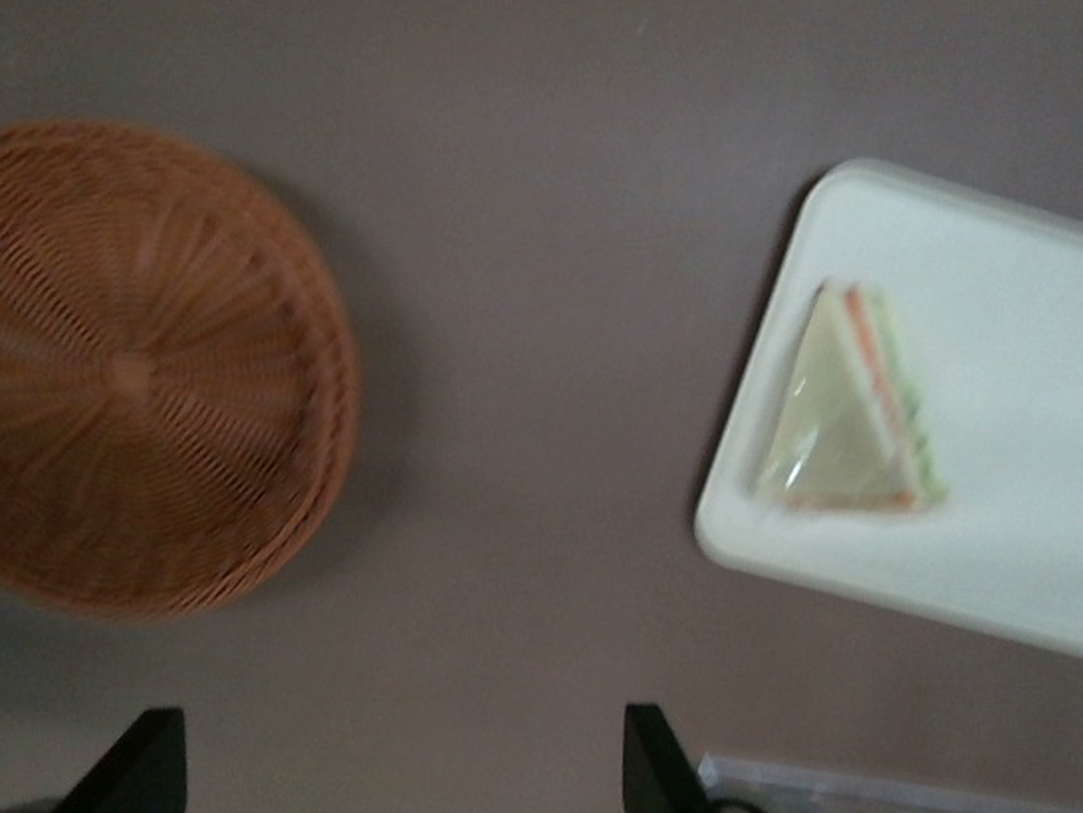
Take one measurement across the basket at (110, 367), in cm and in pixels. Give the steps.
True span ≈ 27.8 cm
Edges: (116, 125), (116, 613)
Span in the image = 613 − 125 = 488 px
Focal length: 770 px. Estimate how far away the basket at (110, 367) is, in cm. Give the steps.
Distance from the camera = focal length × true span / span in the image = 770 × 27.8 / 488 = 43.9 cm
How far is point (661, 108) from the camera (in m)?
0.46
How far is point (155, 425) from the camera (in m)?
0.48
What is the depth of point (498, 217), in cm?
47.3
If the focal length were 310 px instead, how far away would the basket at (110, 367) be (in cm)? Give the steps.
Distance from the camera = focal length × true span / span in the image = 310 × 27.8 / 488 = 17.7 cm
